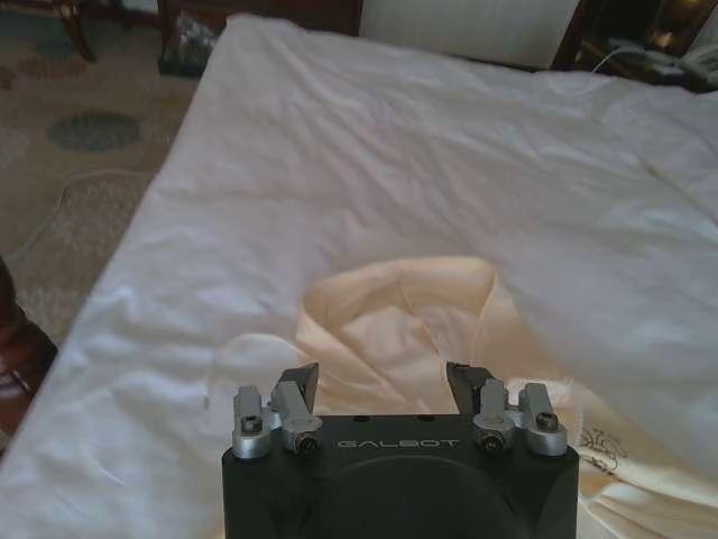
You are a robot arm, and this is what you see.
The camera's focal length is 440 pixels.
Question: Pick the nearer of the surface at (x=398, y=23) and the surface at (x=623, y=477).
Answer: surface at (x=623, y=477)

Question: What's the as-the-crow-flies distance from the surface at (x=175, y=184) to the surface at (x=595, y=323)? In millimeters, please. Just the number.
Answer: 657

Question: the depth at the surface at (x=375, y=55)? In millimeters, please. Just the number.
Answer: 1301

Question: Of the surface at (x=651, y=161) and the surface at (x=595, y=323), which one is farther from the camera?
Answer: surface at (x=651, y=161)

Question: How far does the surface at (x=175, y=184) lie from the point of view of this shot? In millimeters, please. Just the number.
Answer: 687

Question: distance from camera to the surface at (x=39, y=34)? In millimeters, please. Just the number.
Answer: 2552

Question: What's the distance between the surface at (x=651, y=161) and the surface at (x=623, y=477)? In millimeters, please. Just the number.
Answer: 924

